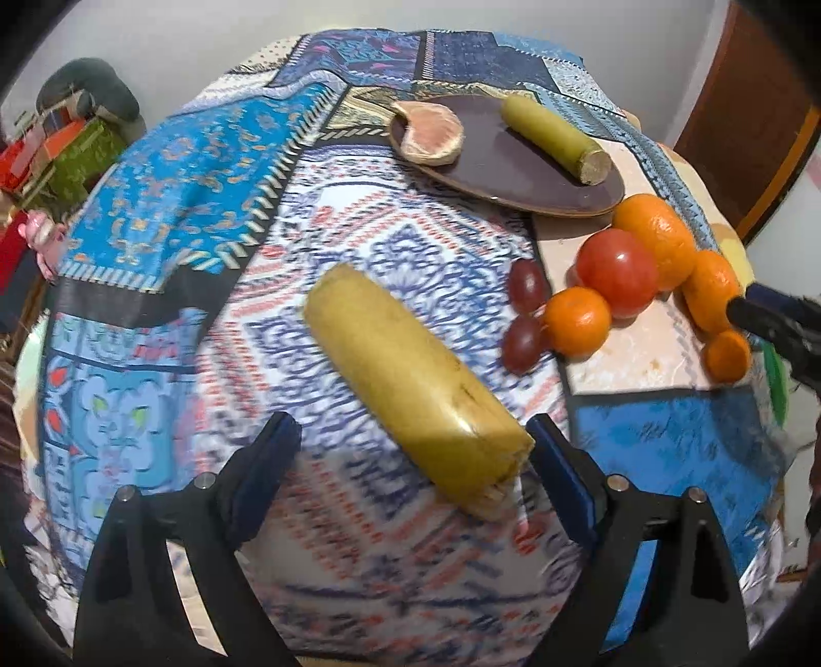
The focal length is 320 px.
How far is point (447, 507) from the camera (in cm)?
10.3
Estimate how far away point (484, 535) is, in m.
0.10
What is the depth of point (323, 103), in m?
0.24
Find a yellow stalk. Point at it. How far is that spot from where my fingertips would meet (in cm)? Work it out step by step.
Where the fingertips would meet: pixel (411, 412), depth ≈ 13.1 cm
Yellow stalk: pixel (416, 390), depth ≈ 10.2 cm
Forward = object depth − fingertip depth = 10.2 − 13.1 = -2.9 cm
Right of the fingertips ≈ 0.2 cm
Down from the fingertips ≈ -1.5 cm
Total distance = √(forward² + right² + down²) = √((-2.9)² + 0.2² + (-1.5)²) = 3.3 cm
